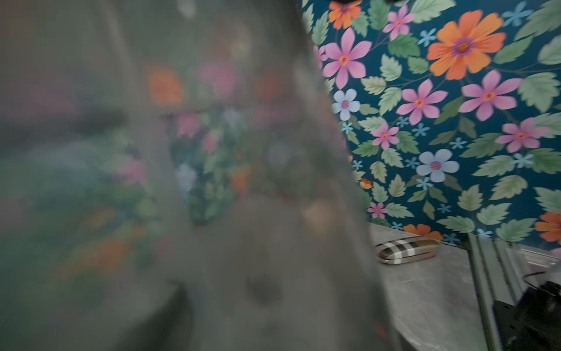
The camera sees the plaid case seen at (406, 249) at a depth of 45.7 centimeters.
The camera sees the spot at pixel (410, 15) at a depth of 44.0 centimeters.
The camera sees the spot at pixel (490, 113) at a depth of 42.8 centimeters.
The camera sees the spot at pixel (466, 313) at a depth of 37.6 centimeters.
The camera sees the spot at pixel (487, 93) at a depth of 41.9 centimeters.
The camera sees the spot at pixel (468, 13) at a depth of 39.2 centimeters.
